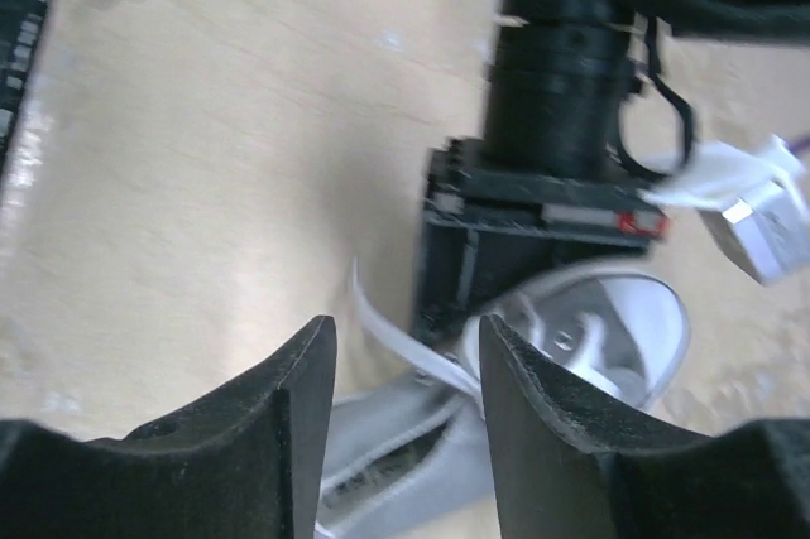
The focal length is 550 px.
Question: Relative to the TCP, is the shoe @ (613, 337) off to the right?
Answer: yes

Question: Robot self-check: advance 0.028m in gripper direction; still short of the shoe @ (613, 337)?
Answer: yes

